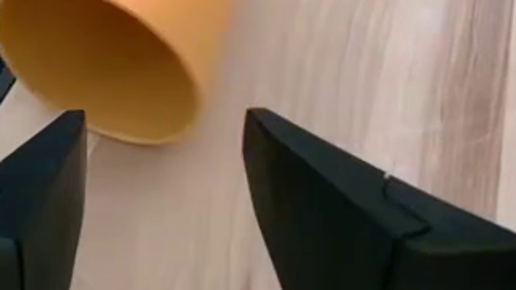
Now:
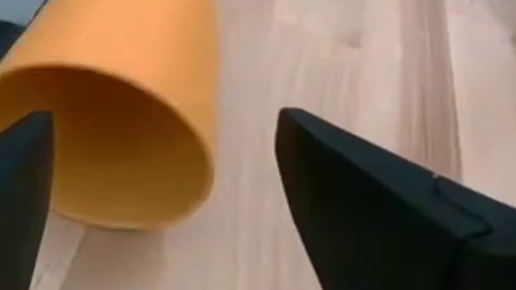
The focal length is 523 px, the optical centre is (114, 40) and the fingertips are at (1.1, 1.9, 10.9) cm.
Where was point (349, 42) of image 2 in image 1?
out of view
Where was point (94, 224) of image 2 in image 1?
[103, 134]
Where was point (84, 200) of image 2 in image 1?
[93, 112]
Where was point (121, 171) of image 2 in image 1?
[122, 87]
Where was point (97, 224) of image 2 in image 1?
[106, 135]
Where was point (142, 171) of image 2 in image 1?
[140, 87]
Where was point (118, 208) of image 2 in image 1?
[123, 123]
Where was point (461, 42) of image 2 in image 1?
out of view
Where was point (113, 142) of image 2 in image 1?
[117, 60]
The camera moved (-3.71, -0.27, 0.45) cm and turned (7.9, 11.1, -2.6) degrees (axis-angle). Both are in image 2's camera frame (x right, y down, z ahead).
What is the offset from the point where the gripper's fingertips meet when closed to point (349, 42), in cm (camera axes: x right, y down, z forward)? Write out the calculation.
In image 1: out of view, so can't triangulate
Depth ≈ 26.7 cm
Right of the camera = (x − centre x) × depth / focal length = (349 − 114) × 26.7 / 523 = 12.0 cm
Down from the camera = (y − centre y) × depth / focal length = (42 − 40) × 26.7 / 523 = 0.1 cm
Offset = (right, down, depth) − fingertips = (12.0, 0.1, 26.7) − (1.1, 1.9, 10.9) = (10.9, -1.8, 15.8) cm
Between the fingers? no
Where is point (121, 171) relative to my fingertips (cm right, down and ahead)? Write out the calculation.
In image 1: (122, 87)
Lens distortion: small
With the camera's turn undone = (122, 87) rotated by (-7.9, -11.1, 2.6) degrees = (15, 161)
Shift in x = 15 − 121 = -106 px
Pixels from centre = 15 − 114 = -99 px
Depth = (focal length × move right − pixels from centre × move ahead) / shift = (523 × (-3.71) − (-99) × 0.45) / (-106) = (-1940.33 − (-44.55)) / (-106) = -1895.78 / (-106) = 17.9 cm
Right of the camera = (x − centre x) × depth / focal length = (121 − 114) × 17.9 / 523 = 0.2 cm
Down from the camera = (y − centre y) × depth / focal length = (171 − 40) × 17.9 / 523 = 4.5 cm
Offset = (right, down, depth) − fingertips = (0.2, 4.5, 17.9) − (1.1, 1.9, 10.9) = (-0.9, 2.6, 7.0) cm
Between the fingers? no
